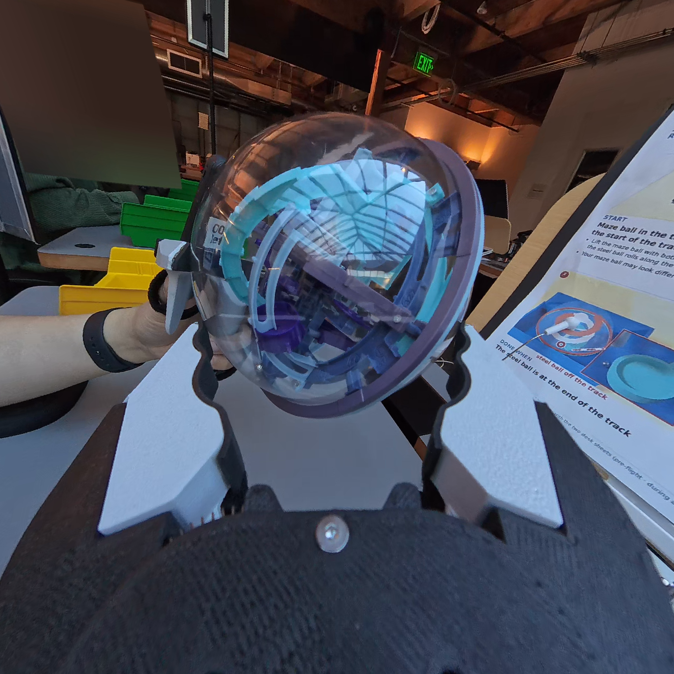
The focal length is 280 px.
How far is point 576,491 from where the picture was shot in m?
0.060

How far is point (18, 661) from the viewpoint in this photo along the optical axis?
0.040 meters

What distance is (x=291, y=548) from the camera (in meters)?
0.048

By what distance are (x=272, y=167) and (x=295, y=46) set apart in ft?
18.350

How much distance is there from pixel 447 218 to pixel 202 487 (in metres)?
0.121

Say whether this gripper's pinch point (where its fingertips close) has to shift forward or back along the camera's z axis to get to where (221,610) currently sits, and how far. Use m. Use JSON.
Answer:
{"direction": "back", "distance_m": 0.111}

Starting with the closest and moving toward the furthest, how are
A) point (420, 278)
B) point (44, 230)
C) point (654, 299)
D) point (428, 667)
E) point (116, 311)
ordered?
1. point (428, 667)
2. point (420, 278)
3. point (654, 299)
4. point (116, 311)
5. point (44, 230)

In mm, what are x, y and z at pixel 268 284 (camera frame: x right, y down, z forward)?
(-29, -22, 122)

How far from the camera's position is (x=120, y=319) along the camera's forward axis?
0.240 m

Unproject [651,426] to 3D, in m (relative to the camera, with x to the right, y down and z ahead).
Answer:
(0.211, 0.060, 0.190)

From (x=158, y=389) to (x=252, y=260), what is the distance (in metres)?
0.064

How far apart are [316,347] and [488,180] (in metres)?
1.965

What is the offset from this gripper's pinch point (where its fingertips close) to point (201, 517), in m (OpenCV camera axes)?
(-0.030, 0.055, -0.088)

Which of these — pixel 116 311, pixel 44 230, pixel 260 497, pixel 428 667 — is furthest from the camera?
pixel 44 230

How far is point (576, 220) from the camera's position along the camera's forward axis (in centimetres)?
26.5

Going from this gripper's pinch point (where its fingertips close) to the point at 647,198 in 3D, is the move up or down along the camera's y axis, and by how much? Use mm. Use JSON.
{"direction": "up", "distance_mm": 97}

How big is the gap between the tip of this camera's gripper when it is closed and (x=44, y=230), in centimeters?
96.4

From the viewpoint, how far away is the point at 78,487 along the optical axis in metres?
0.061

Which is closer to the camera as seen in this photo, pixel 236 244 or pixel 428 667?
pixel 428 667

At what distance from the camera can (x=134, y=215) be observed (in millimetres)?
652

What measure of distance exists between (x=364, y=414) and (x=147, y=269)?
0.530m

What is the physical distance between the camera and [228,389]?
1.351 ft

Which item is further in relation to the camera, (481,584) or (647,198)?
(647,198)

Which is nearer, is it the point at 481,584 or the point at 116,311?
the point at 481,584

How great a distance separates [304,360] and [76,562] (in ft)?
0.281

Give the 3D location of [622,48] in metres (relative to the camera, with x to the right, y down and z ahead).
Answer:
(3.148, -3.179, 3.113)

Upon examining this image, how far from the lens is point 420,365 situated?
10.6cm
